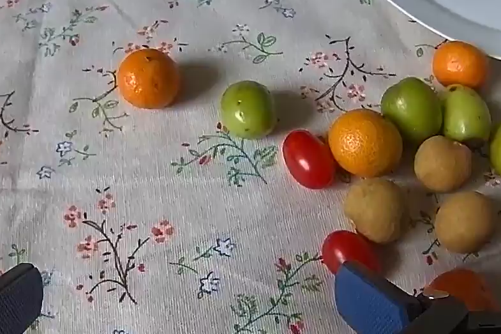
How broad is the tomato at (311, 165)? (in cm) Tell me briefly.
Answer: 2.1 cm or so.
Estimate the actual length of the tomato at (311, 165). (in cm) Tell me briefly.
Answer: Approximately 3.0 cm.
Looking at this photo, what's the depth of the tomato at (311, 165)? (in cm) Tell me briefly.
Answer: Roughly 21.1 cm from the viewpoint.
